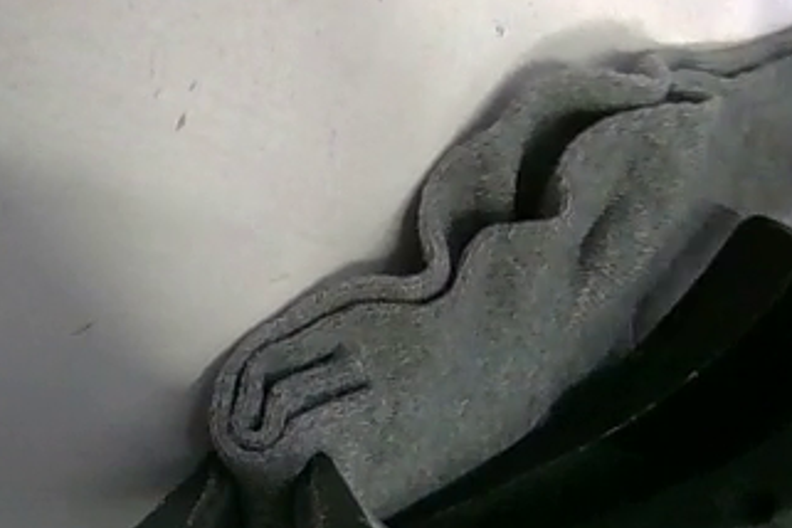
How big is the gap between the gripper tips and the grey sock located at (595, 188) in m?
The gap from the gripper tips to the grey sock is around 0.072 m.

